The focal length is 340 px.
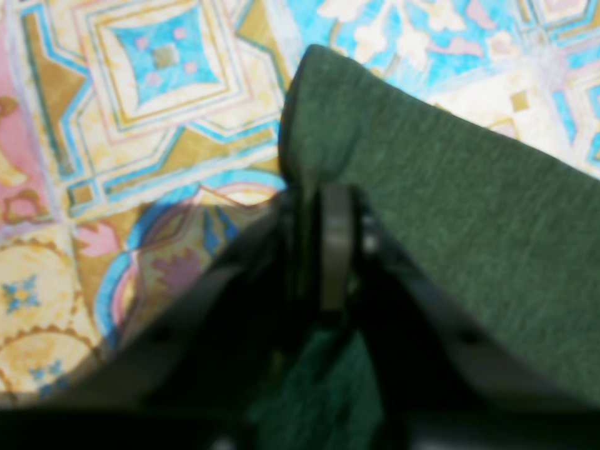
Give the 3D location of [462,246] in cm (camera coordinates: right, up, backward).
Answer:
(5.8, -0.8, -11.6)

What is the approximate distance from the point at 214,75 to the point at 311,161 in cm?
4.8

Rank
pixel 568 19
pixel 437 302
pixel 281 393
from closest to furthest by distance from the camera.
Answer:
pixel 437 302 → pixel 281 393 → pixel 568 19

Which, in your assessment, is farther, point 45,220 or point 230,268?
point 45,220

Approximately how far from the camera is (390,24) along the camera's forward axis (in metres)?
0.13

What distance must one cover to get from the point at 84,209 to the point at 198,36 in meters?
0.07

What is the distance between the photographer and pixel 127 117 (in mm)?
120

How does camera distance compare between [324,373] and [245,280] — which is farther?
[324,373]

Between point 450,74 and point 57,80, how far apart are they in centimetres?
14.0

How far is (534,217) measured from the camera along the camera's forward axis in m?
0.12

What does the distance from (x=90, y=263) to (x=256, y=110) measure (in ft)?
0.25

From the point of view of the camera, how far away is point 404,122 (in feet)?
0.38

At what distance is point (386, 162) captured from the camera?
11.6 cm

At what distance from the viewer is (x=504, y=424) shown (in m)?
0.04

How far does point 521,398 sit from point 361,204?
0.205 feet

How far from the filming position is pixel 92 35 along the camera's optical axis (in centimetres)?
12.2

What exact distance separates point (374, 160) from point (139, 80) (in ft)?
0.28

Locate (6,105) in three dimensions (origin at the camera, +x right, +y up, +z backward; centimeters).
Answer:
(-9.7, 3.9, -11.8)

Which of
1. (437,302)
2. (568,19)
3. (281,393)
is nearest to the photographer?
(437,302)

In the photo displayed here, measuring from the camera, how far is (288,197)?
110 mm

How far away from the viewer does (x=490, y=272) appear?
0.12 meters

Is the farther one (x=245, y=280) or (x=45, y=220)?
(x=45, y=220)

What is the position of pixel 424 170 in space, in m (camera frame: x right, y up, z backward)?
(0.044, 0.019, -0.116)
